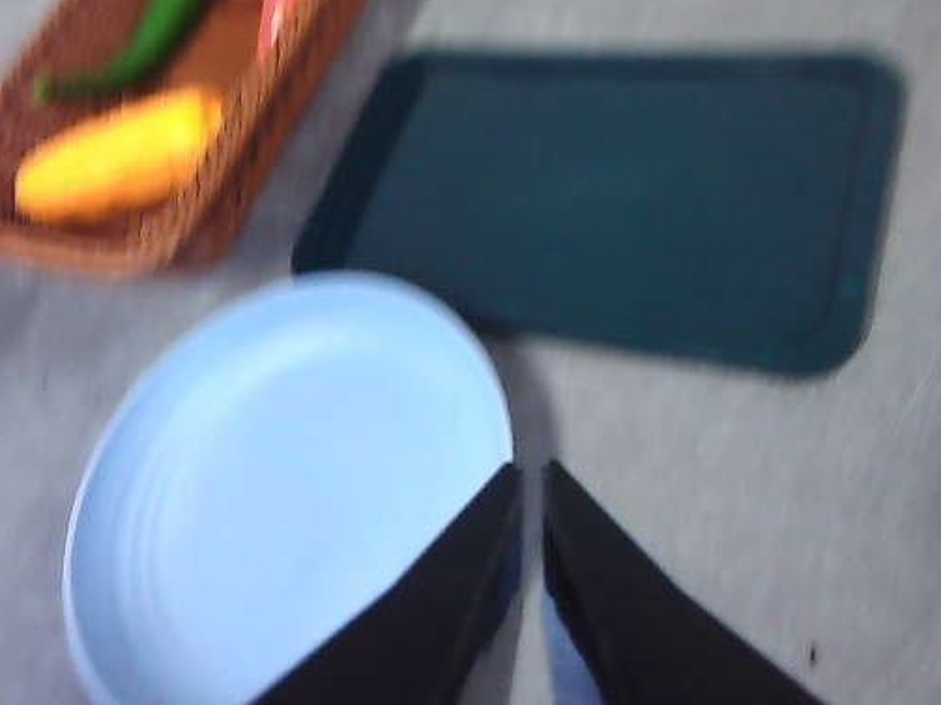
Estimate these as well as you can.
Input: Tell me which of the yellow-orange corn @ 118,158 and the blue plate @ 289,483 is more distant from the lens.
Output: The yellow-orange corn.
Input: Estimate how far the brown wicker basket @ 28,240 lies from the yellow-orange corn @ 118,158 in the physical scene.
Output: Approx. 6.2 centimeters.
Input: How distant is the flat black tray @ 616,204 from the blue plate @ 289,483?
Output: Approx. 18.8 centimeters.
